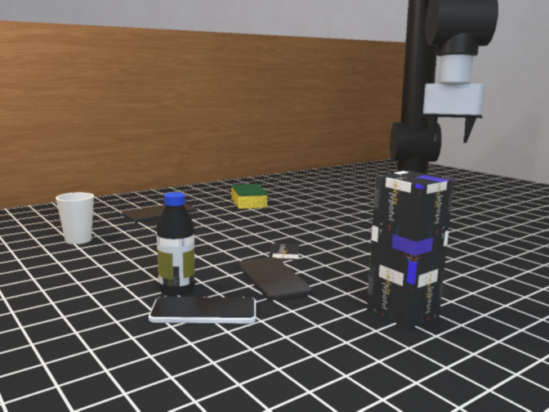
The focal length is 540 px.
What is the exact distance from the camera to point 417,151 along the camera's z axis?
1.407 m

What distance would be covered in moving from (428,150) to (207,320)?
0.898m

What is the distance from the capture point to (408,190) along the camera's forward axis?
68.0 cm

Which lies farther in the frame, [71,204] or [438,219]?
[71,204]

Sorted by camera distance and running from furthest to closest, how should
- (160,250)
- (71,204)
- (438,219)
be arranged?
(71,204) → (160,250) → (438,219)

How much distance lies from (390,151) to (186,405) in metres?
1.085

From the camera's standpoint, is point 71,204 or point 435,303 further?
point 71,204

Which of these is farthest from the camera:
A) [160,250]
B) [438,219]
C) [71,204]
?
[71,204]

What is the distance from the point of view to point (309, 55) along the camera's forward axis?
5.660 feet

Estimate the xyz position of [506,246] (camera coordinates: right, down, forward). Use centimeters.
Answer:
(45.0, 7.9, 105.6)

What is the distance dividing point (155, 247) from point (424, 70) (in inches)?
32.47

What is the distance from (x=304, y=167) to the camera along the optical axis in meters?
1.814

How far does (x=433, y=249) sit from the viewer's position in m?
0.708

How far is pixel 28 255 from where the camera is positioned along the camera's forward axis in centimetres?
94.9

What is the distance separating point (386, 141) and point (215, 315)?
1462 mm

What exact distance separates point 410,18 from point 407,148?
329 mm

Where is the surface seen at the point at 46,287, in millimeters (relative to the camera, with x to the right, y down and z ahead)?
(-351, 125, 816)

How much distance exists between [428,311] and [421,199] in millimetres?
164

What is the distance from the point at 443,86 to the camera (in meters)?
1.118

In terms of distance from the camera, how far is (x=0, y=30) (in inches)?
46.46

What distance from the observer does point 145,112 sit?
142.9 cm

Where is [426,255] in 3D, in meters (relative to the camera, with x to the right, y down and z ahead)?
(0.197, 0.064, 0.701)
